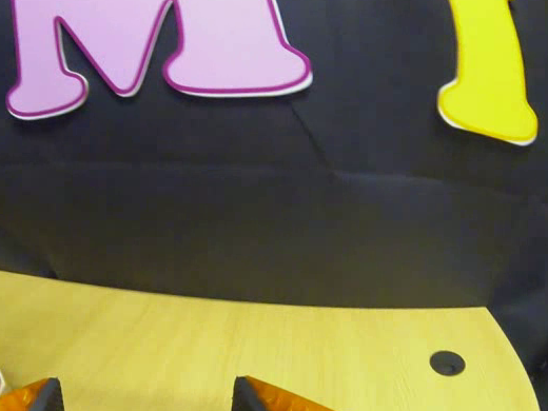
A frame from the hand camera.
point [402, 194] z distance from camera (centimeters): 39.9
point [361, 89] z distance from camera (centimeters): 34.8
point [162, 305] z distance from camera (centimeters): 47.8
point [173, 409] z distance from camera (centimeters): 27.9
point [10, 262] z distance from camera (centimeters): 49.3
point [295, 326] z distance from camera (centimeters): 44.5
